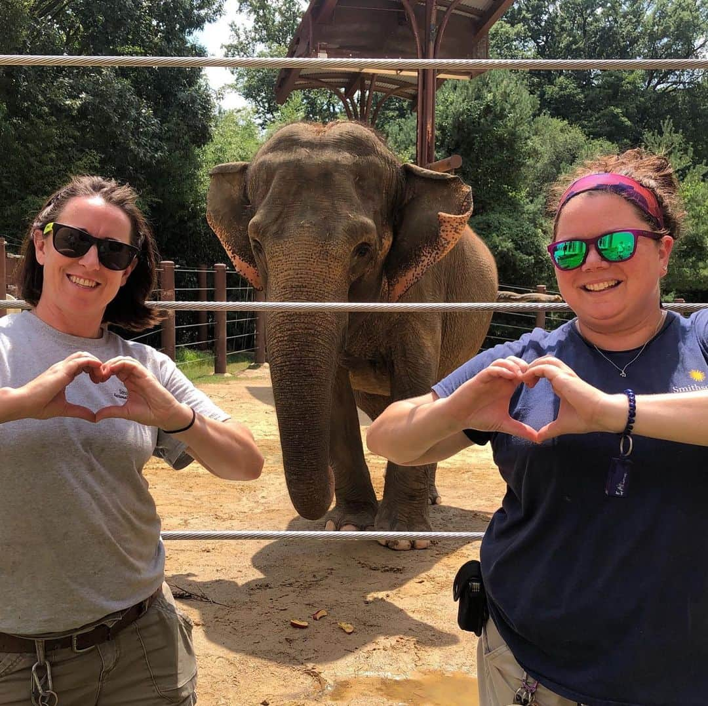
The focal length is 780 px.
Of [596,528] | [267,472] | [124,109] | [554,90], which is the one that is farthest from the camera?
[554,90]

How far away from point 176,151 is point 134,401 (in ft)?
56.6

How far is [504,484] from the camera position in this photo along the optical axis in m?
6.16

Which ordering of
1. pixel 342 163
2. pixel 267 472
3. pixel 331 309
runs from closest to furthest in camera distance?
pixel 331 309
pixel 342 163
pixel 267 472

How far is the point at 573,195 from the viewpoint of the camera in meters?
1.51

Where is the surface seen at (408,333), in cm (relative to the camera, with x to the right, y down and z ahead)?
(31, -11, 451)

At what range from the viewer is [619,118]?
101 ft

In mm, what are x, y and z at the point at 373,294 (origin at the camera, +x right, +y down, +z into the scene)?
(111, -325, 4312)

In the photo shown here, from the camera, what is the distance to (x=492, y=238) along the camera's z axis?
1931cm

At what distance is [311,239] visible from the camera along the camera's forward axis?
12.1ft

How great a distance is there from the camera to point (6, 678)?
1.47 m

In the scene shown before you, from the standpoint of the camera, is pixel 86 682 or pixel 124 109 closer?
pixel 86 682

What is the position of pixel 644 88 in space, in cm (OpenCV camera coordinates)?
(1246, -1138, 3331)

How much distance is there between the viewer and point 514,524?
1.50 m

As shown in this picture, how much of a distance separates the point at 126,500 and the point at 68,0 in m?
18.2

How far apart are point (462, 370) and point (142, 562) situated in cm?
78

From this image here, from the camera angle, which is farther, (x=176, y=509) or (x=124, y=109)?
(x=124, y=109)

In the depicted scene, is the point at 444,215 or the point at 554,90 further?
the point at 554,90

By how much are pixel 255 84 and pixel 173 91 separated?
799 inches

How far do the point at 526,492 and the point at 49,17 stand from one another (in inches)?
743

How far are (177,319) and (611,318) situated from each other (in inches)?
634

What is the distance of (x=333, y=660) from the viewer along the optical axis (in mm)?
2961

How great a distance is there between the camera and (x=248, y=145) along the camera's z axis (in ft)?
83.4
